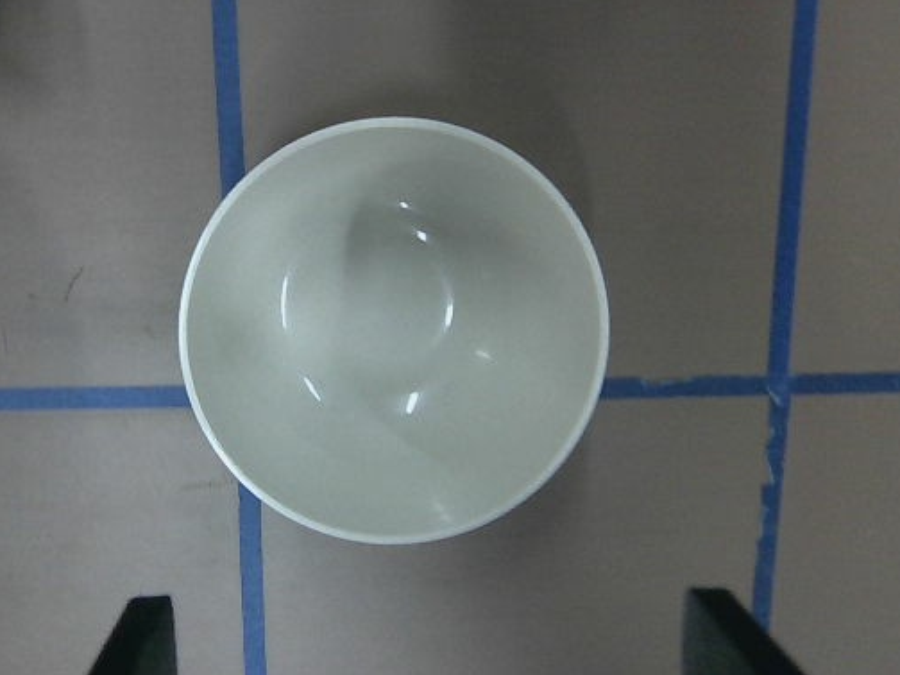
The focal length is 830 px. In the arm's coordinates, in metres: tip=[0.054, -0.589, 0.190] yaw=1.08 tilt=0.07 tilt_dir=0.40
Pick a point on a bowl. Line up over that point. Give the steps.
Bowl: at (396, 307)
Spot straight below the gripper: (366, 370)
Offset right in the picture ≈ 0.014 m
Offset up in the picture ≈ 0.028 m
Picture right, in the arm's axes = (cos(yaw), sin(yaw)) = (cos(1.08), sin(1.08)) = (0.471, 0.882)
Picture up, in the arm's axes = (-sin(yaw), cos(yaw)) = (-0.882, 0.471)
Move = offset right × picture right + offset up × picture up = 0.014 × (0.471, 0.882) + 0.028 × (-0.882, 0.471) = (-0.018, 0.026) m
Target = tip + move = (0.054, -0.589) + (-0.018, 0.026) = (0.036, -0.563) m
Distance to move = √((-0.018)² + 0.026²) = 0.032 m
Lined up before the move (within 0.02 m)? 0.032 ≥ 0.02, so no
